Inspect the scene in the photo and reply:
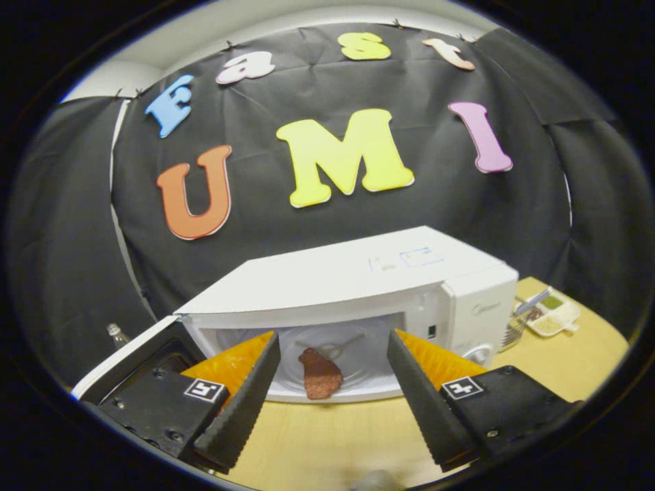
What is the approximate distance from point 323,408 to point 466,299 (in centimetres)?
32.4

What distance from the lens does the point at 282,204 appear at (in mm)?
588

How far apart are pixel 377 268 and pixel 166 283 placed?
777 mm

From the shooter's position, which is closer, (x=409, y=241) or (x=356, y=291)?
(x=356, y=291)

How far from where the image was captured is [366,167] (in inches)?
22.18

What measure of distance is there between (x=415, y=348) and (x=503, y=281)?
12.4cm

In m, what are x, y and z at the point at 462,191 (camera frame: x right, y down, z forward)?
(0.396, -0.184, 0.532)

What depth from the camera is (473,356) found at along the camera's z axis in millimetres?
167

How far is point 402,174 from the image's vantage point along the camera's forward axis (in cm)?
55.5

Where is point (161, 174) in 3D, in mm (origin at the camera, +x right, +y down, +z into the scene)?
(-599, -300, 572)

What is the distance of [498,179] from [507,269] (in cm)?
56.8

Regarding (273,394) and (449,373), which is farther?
(273,394)

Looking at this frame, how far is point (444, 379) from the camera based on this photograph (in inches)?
2.77

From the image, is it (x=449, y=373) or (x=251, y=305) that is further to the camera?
(x=251, y=305)

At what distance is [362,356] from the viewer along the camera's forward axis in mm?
362

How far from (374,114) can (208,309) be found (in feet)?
2.232

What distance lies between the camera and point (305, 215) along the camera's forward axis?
591mm

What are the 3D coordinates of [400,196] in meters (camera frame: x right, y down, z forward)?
(0.202, -0.153, 0.563)

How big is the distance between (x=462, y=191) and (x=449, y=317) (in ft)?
1.731

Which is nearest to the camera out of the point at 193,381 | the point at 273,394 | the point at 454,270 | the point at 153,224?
the point at 193,381

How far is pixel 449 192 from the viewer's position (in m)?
0.540

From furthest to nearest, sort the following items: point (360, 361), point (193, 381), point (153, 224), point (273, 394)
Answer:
point (153, 224)
point (360, 361)
point (273, 394)
point (193, 381)

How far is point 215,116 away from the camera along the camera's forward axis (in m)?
0.525
